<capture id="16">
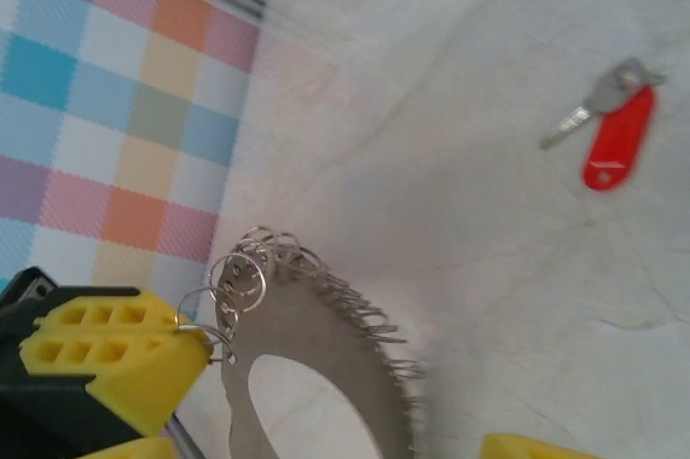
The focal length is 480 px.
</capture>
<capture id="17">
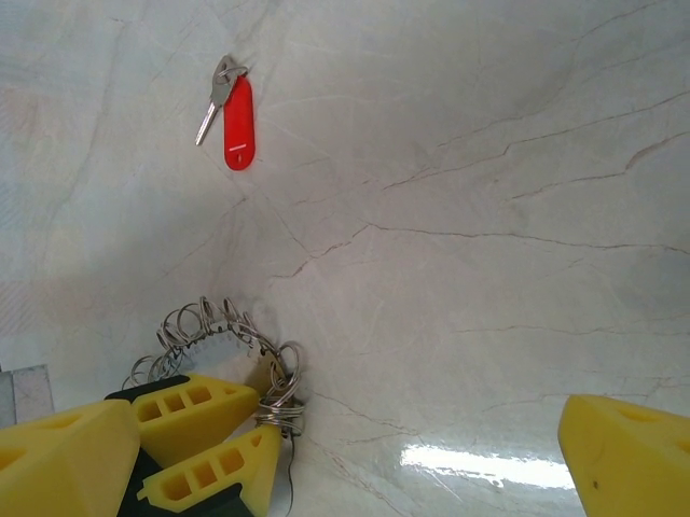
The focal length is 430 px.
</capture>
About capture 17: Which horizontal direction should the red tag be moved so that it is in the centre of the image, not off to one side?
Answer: right
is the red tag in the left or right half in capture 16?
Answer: right
